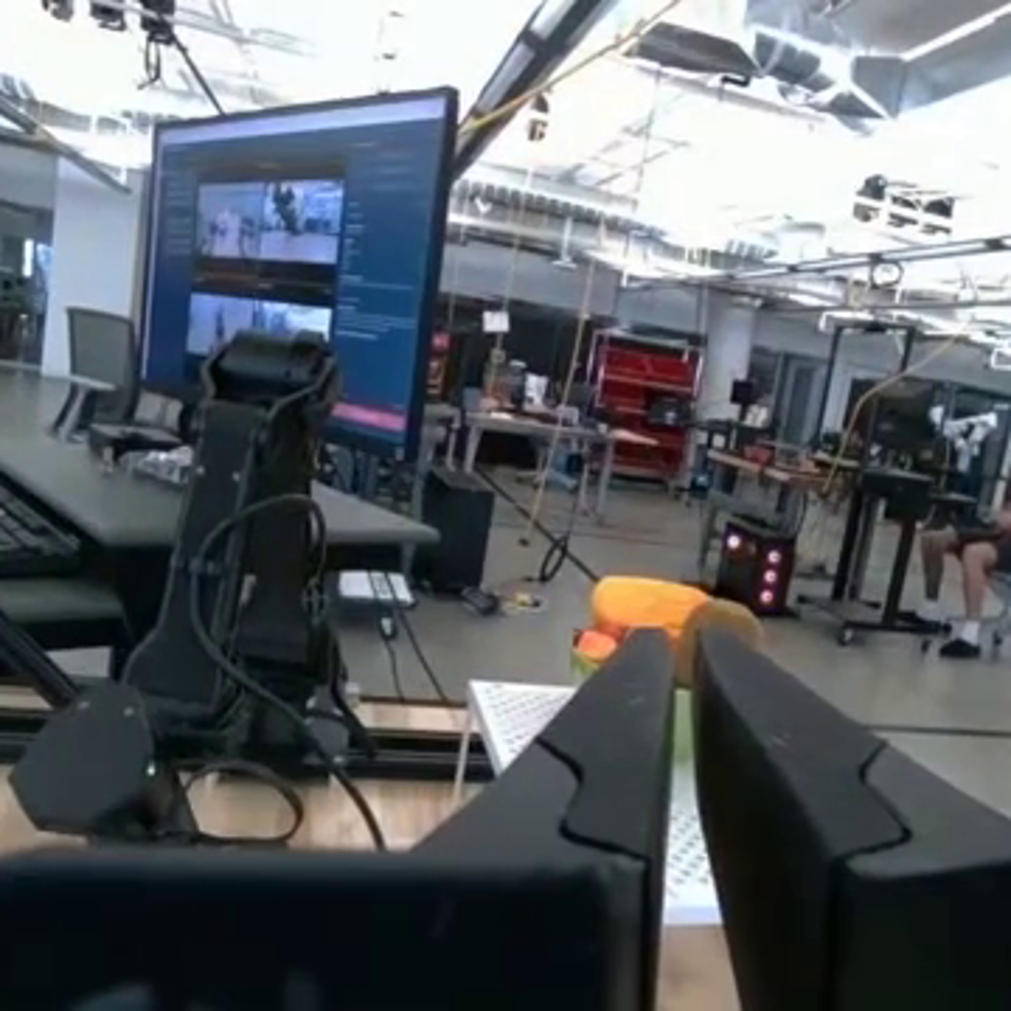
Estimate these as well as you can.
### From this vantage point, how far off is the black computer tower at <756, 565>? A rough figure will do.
about 206 inches

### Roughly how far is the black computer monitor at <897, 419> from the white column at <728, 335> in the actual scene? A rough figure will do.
about 44 inches

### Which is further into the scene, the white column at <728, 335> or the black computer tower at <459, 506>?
the white column

